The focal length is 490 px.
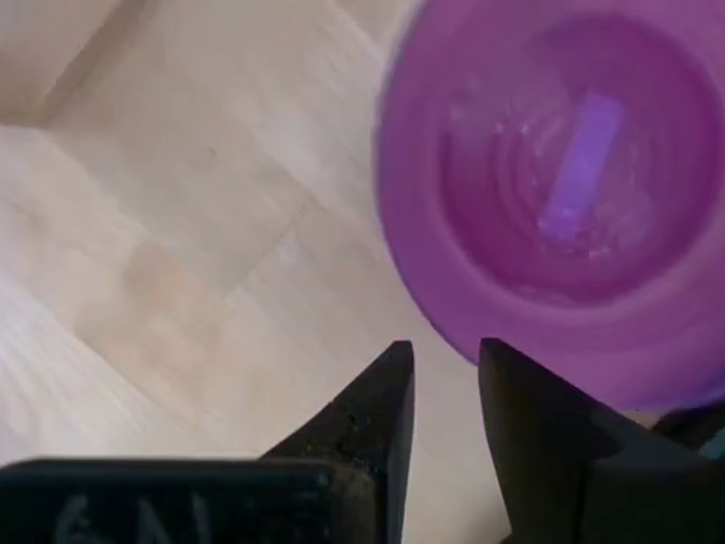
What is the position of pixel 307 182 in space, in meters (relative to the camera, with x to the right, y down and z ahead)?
(-0.017, -0.028, 0.157)

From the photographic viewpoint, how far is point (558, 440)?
0.208 ft

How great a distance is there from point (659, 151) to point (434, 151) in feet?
0.22

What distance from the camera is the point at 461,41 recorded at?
0.14m

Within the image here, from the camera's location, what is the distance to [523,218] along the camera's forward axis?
15.0 centimetres

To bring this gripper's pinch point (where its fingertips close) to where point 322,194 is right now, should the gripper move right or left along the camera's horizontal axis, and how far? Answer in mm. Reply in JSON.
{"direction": "left", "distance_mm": 31}

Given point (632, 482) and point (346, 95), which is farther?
point (346, 95)

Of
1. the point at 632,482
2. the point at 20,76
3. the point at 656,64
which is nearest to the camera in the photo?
the point at 632,482

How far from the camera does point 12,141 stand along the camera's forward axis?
16.6cm

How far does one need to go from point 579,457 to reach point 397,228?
106mm

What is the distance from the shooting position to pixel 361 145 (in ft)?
0.50

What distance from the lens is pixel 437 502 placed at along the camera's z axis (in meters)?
0.17

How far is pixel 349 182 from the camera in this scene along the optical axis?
0.509 ft

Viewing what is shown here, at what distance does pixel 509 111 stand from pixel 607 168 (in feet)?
0.12

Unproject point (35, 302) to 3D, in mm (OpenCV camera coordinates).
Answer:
(-113, 11, 177)

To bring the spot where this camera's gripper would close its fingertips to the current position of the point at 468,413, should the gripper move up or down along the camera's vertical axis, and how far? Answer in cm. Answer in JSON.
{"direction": "down", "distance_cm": 3.0}

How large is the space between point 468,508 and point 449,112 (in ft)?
0.45

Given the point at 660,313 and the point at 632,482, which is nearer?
the point at 632,482

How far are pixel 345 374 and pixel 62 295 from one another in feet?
0.33

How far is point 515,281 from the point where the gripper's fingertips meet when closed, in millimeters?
58

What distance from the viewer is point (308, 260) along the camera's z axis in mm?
162

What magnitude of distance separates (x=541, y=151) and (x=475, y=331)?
0.06m

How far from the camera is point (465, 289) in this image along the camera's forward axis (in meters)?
0.16

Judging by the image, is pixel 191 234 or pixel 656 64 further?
pixel 191 234

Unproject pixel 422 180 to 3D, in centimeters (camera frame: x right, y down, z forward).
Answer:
(1.9, -2.8, 15.2)

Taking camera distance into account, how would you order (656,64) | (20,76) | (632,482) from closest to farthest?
(632,482)
(656,64)
(20,76)

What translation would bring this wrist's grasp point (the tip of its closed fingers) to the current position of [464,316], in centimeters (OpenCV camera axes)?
(1.5, -0.5, 4.9)
